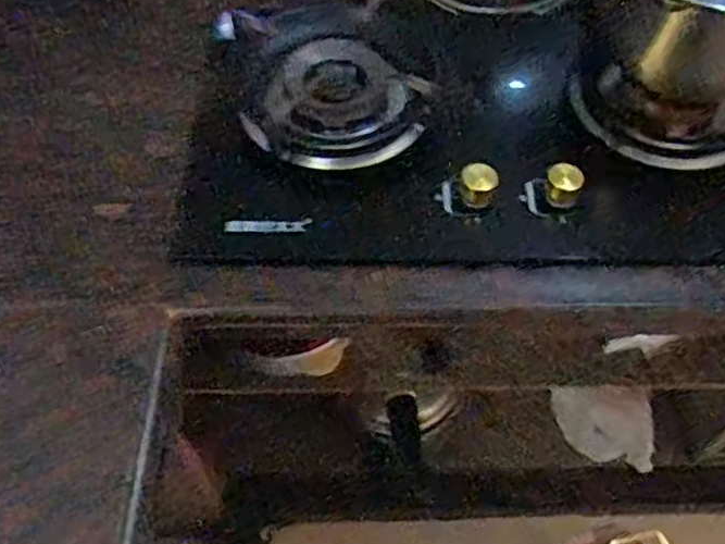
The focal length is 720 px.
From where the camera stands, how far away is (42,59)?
996mm

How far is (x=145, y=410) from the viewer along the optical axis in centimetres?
65.5

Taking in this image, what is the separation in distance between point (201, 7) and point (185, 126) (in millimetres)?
278

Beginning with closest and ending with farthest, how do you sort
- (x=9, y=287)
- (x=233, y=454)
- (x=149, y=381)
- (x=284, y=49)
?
(x=149, y=381) < (x=9, y=287) < (x=284, y=49) < (x=233, y=454)

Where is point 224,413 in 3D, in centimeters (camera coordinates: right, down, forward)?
(-23.3, 24.1, 124.7)

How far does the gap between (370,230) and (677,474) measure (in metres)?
0.920

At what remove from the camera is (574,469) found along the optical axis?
1.335 m

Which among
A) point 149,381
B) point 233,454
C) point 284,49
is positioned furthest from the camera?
point 233,454

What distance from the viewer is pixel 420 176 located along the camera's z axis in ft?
2.574

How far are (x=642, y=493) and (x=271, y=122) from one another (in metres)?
1.015

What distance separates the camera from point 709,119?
0.766 meters

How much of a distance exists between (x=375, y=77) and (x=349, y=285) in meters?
0.251

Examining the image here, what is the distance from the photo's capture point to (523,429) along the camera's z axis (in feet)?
4.391

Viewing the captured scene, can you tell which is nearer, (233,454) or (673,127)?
(673,127)

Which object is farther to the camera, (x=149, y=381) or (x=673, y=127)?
(x=673, y=127)

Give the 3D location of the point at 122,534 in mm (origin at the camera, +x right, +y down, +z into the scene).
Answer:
(-192, 211, 595)

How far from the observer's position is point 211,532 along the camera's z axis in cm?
123.8

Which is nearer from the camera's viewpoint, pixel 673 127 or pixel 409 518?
pixel 673 127

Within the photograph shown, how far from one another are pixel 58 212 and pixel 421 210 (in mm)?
385

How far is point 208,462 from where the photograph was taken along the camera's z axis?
124.9cm

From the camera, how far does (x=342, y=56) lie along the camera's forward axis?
841mm

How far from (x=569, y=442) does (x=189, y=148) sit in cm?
89.2

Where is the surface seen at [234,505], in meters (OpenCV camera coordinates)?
(-0.219, 0.401, 1.258)
